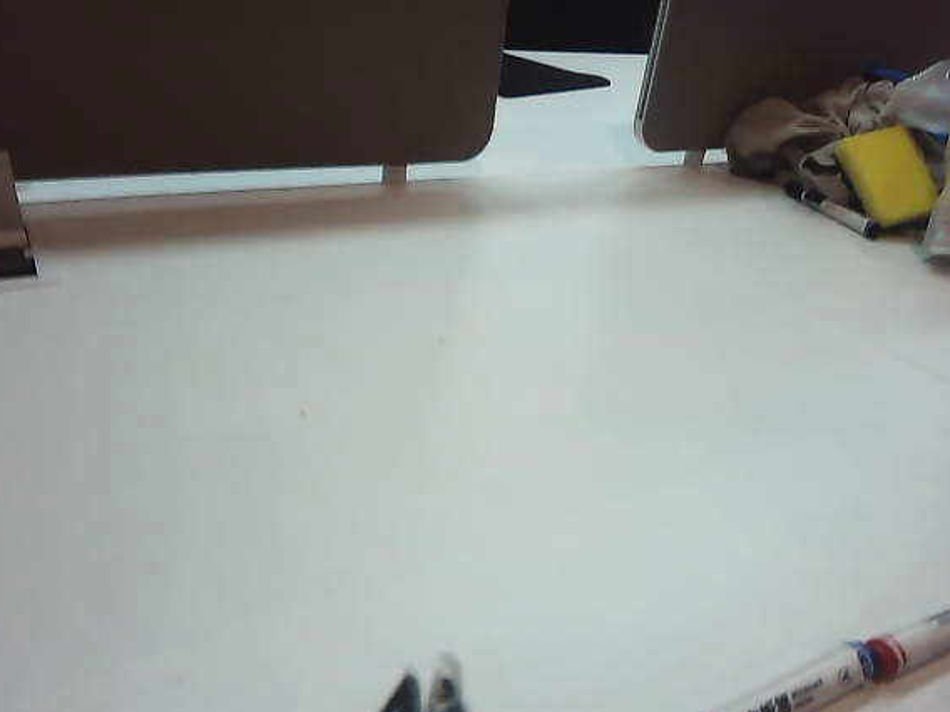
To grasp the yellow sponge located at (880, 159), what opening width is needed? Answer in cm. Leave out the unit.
7.3
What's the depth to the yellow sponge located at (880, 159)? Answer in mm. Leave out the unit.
780
